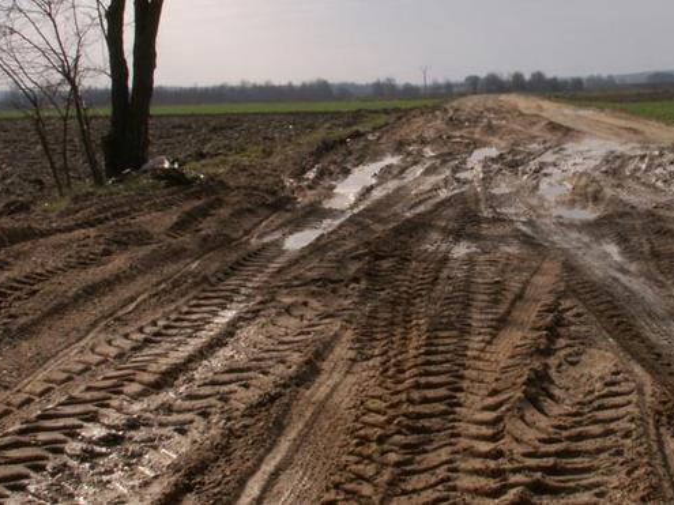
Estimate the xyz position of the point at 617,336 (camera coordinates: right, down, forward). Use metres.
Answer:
(1.69, 0.51, 5.92)

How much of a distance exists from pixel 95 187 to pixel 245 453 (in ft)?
34.6

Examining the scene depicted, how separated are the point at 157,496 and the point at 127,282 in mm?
3863

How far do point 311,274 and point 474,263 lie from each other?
1350 mm

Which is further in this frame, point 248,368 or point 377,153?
point 377,153

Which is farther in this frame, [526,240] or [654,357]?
[526,240]

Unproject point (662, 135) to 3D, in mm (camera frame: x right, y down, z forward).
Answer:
(7125, -2580, 21423)

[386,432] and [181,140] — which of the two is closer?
[386,432]

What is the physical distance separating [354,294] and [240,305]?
807mm

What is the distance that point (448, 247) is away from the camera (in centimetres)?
902

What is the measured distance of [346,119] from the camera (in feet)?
132

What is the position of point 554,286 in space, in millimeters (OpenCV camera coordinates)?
(1599, 251, 7277)

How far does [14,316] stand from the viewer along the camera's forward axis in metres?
6.81

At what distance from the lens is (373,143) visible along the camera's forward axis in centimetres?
2259

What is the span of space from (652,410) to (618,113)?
3070 centimetres

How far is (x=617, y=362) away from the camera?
5.43 meters

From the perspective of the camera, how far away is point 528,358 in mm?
5534

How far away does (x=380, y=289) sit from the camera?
24.3 ft

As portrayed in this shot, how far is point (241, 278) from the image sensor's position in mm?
7983

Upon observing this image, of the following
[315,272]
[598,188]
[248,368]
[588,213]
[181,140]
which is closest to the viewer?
[248,368]

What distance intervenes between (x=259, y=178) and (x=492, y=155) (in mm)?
5146

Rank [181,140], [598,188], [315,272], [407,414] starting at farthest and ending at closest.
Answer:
[181,140] > [598,188] > [315,272] > [407,414]

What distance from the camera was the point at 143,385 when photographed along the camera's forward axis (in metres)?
5.42
